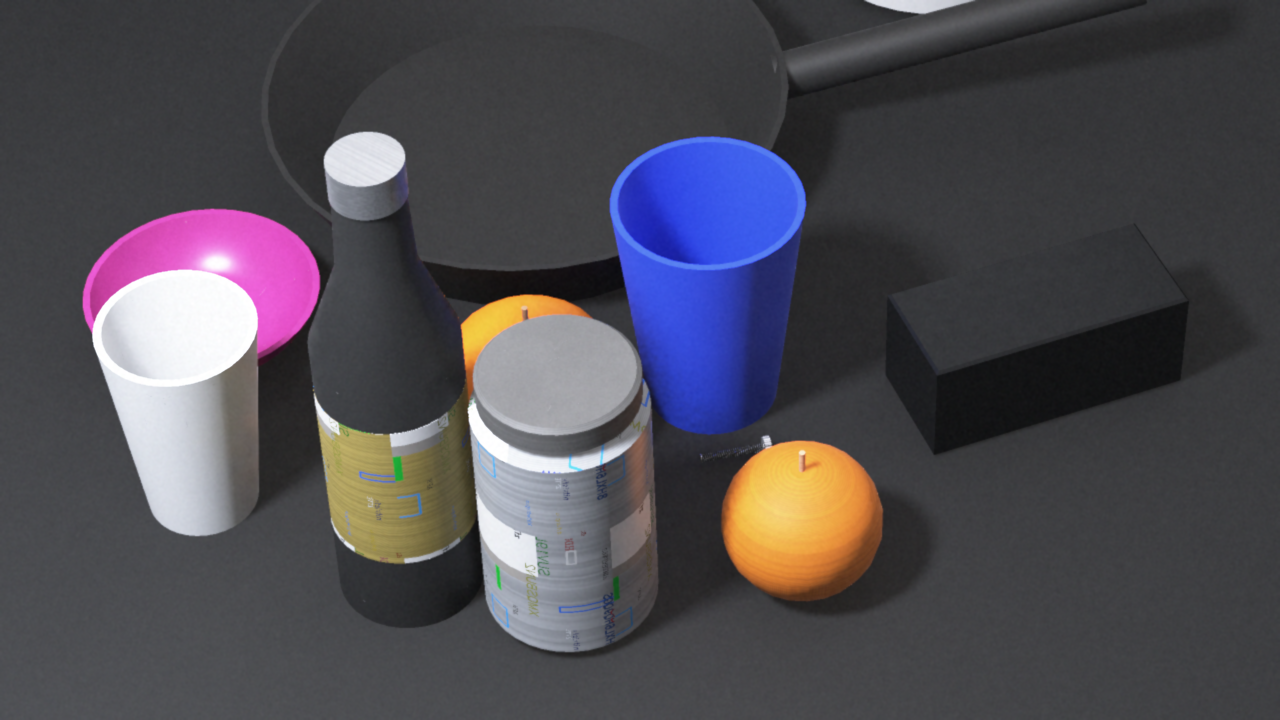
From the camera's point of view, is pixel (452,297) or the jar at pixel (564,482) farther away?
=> pixel (452,297)
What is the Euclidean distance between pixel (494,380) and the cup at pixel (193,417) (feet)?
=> 0.5 feet
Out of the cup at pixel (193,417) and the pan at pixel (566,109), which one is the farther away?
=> the pan
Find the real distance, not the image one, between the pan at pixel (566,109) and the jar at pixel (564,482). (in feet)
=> 1.1 feet
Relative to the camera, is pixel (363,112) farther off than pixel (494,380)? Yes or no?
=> yes
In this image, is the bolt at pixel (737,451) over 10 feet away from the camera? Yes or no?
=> no
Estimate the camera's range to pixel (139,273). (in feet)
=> 5.3 feet
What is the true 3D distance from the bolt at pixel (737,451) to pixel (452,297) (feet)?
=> 0.5 feet
